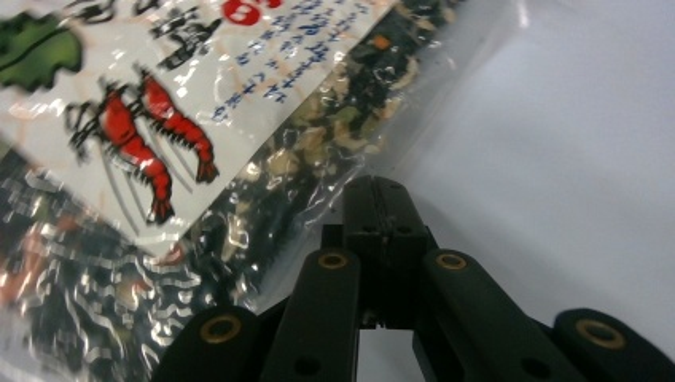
The distance from the camera to the spot at pixel x=253, y=94 is 11cm.
The depth of the spot at pixel x=34, y=317 is 9cm.
The real-world distance between the spot at pixel x=253, y=94 and the spot at pixel x=354, y=139 is approximately 4cm.
The image puts the spot at pixel x=358, y=147 at a depth of 11cm.
Measured point to point, the spot at pixel x=645, y=301 and the spot at pixel x=34, y=317 are 18cm apart.
The spot at pixel x=444, y=201 is at a depth of 12cm.
The actual distance between the spot at pixel x=444, y=201 and the spot at pixel x=358, y=147 is close to 4cm.
